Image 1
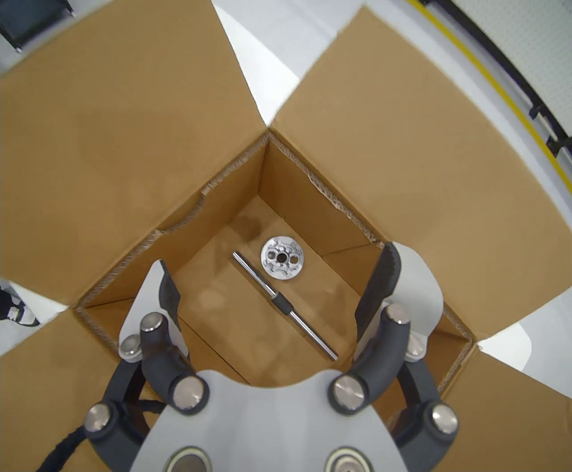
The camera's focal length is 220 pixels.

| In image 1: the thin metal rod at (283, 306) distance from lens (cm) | 32 |
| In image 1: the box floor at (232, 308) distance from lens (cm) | 33 |
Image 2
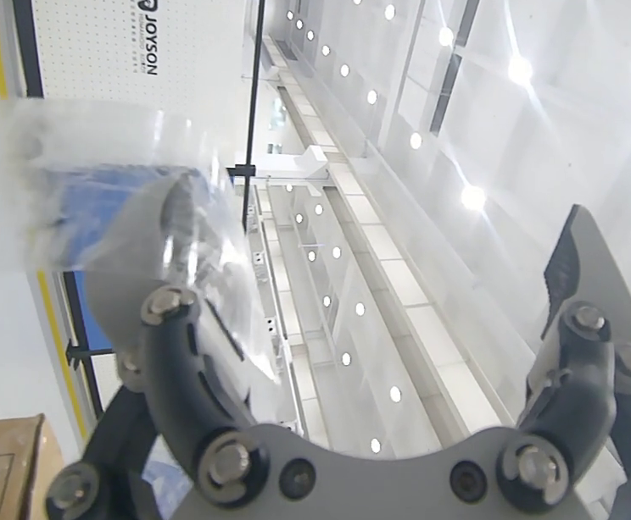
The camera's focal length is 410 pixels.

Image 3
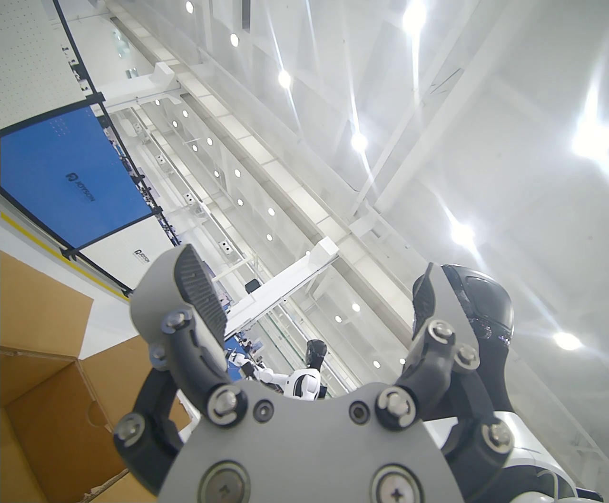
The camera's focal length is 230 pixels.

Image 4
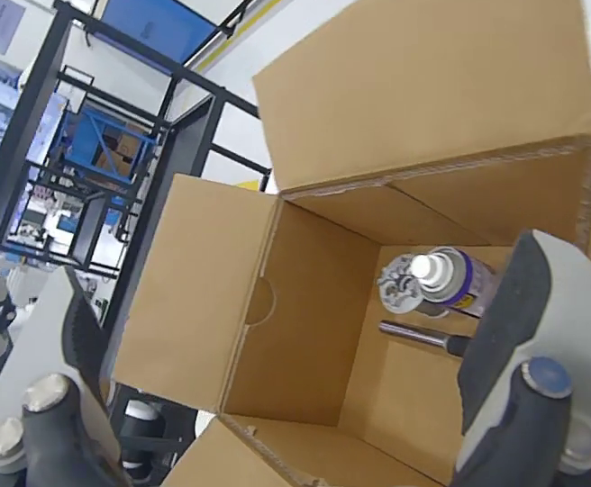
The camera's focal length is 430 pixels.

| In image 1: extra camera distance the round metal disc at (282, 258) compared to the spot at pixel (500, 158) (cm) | 15 |
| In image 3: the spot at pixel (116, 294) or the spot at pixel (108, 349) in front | spot at pixel (108, 349) |
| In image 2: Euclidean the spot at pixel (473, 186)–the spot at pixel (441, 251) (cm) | 135 |
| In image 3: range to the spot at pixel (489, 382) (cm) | 35 |
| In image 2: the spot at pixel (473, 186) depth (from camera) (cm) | 670 |
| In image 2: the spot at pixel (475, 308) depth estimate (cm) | 670 |
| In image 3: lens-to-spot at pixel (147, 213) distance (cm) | 268 |
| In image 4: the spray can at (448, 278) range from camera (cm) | 34 |
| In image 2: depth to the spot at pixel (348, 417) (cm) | 820 |
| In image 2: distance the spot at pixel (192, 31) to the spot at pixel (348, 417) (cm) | 756 |
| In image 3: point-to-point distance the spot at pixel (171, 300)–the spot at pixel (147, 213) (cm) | 326 |
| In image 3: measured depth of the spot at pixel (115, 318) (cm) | 273 |
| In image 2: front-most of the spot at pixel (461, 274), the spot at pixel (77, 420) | spot at pixel (77, 420) |
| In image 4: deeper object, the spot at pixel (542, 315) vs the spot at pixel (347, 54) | spot at pixel (347, 54) |
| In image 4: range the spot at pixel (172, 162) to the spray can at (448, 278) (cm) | 84 |
